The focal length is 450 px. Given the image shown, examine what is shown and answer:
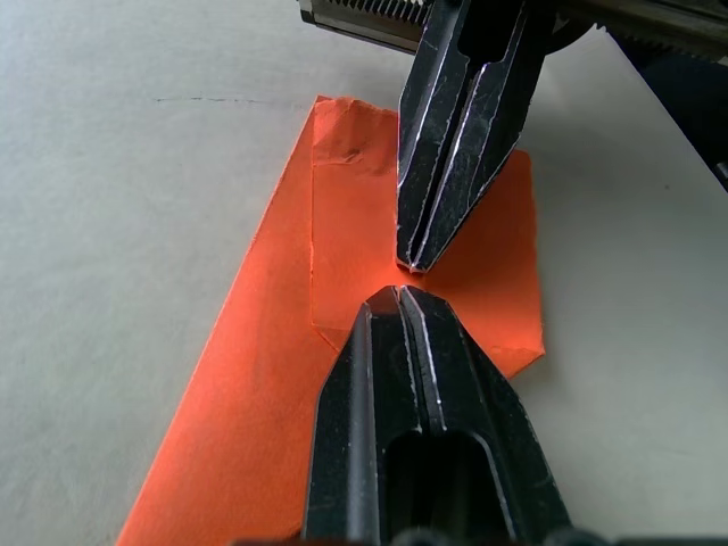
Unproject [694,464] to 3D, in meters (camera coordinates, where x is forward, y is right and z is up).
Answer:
(0.100, 0.076, -0.044)

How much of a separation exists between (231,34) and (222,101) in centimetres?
4.1

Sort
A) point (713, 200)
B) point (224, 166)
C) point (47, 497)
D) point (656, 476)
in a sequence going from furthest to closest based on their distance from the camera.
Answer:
point (713, 200) > point (224, 166) > point (656, 476) > point (47, 497)

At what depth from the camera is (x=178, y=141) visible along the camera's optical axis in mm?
130

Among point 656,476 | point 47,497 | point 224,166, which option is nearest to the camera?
point 47,497

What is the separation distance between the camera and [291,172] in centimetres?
12.5

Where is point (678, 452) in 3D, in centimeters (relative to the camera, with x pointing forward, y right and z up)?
(10.2, 7.3, -4.2)

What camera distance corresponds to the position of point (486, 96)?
3.86 inches

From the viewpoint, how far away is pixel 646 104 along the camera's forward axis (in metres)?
0.190

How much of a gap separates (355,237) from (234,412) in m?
0.051

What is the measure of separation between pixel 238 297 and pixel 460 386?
0.057m

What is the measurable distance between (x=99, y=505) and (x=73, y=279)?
0.050 m

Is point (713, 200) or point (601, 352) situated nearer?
point (601, 352)

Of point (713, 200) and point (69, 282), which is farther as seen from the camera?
point (713, 200)

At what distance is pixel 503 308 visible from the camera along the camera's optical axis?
109 millimetres

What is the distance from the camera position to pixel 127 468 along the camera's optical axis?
0.080m

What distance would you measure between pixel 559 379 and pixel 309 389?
60 millimetres

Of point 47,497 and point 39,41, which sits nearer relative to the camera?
point 47,497

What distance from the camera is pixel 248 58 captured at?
16.0 cm

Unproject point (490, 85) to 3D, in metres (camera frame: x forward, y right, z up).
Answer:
(0.098, 0.028, 0.041)

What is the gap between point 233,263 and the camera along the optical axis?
0.107 metres

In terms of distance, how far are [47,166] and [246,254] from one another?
0.198 ft

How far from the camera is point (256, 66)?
0.158m
